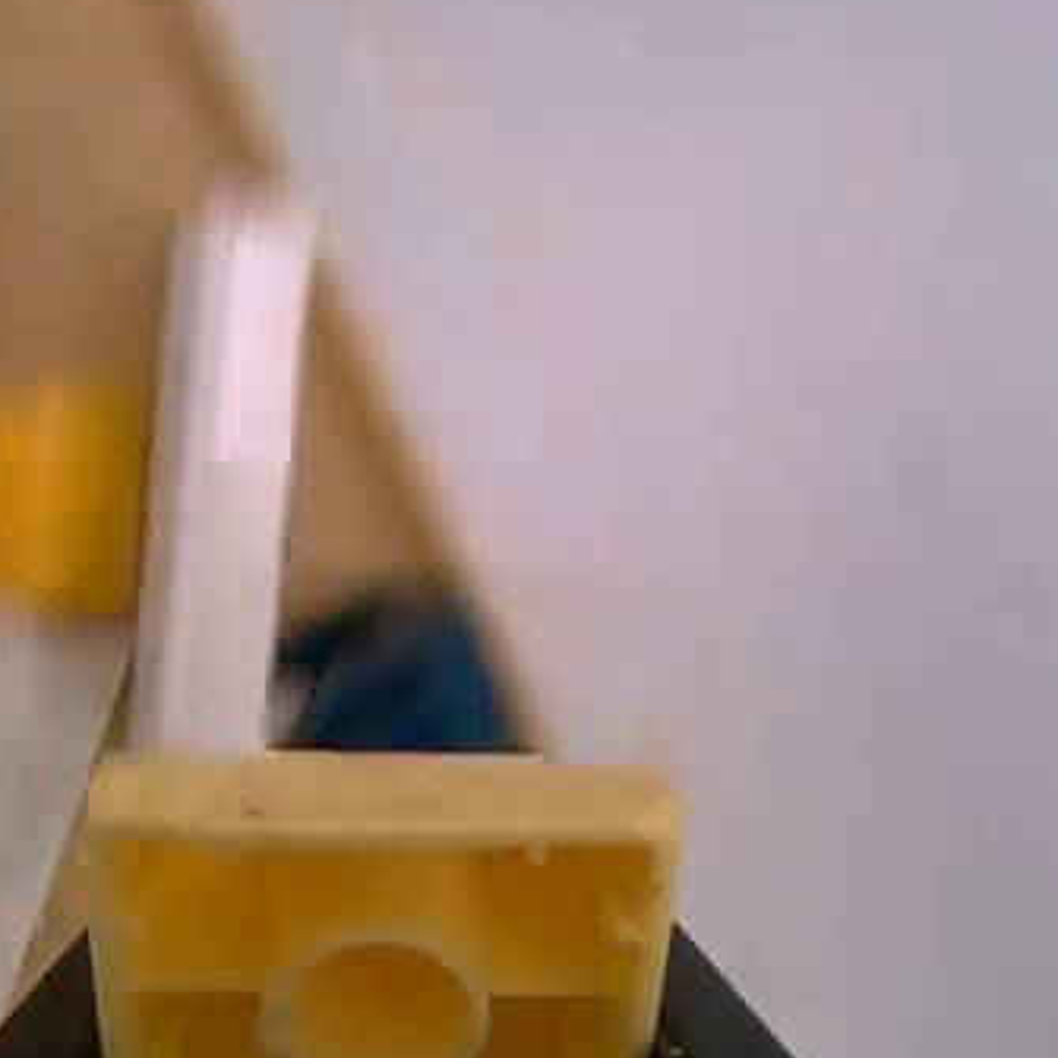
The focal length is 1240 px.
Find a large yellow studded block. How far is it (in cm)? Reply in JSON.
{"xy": [380, 971], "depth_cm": 7.2}
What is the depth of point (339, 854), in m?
0.069
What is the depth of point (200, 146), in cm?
18.7
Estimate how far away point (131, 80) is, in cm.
18.4
